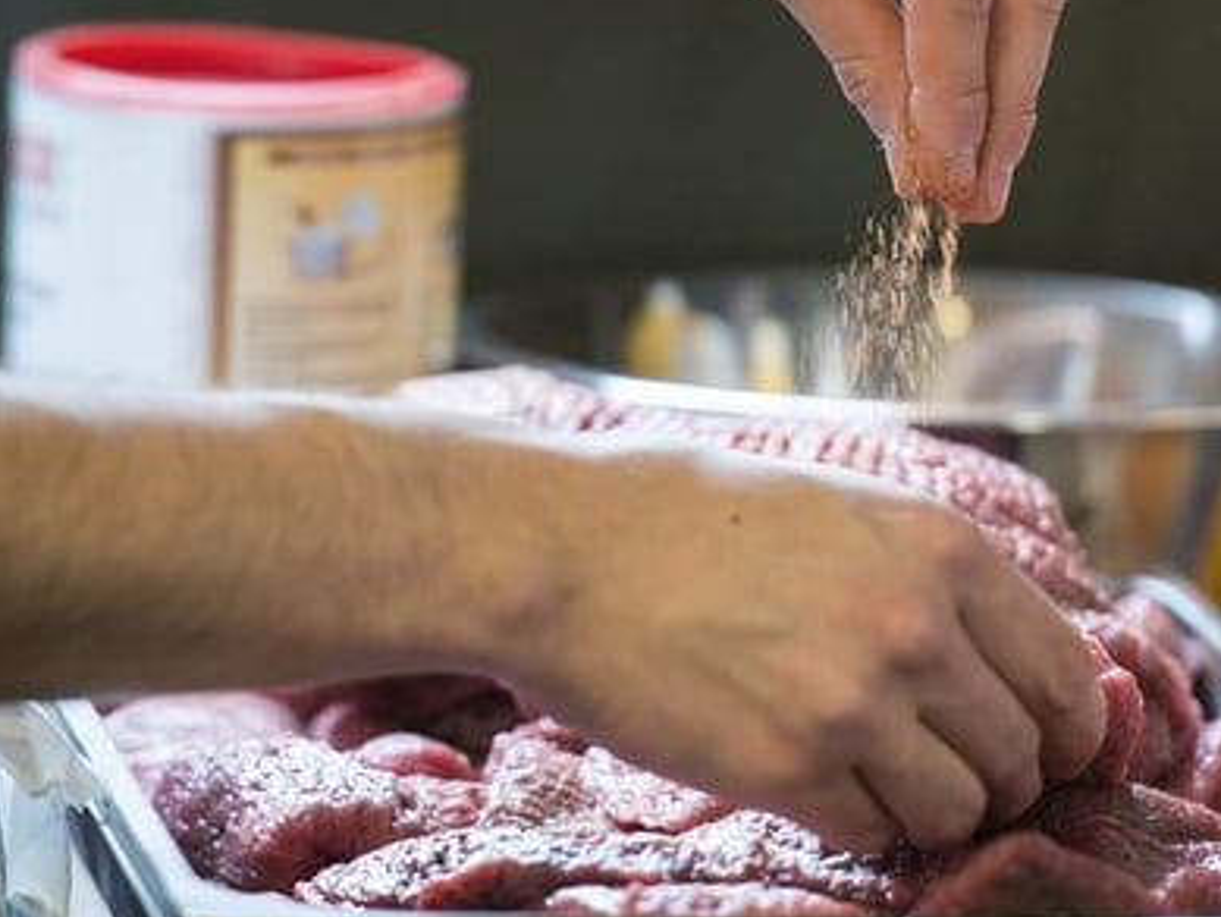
1. Tell me how far into the scene the red and white canister sits, measured from the camera. Measure in m. No need to be exact.
1.8m.
2. Tell me how far into the scene the metal bowl seen at 1018,390 sits, measured from the camera. Measure in m. No need to be exact.
1.9m.
3. Tell me how far into the scene the canister lid sits, measured from the camera. Measure in m. No need to be exact.
1.9m.
4. Tell me how far into the scene the spot at pixel 984,714 sits, measured from the camera. Measure in m. No need to be exact.
1.3m.
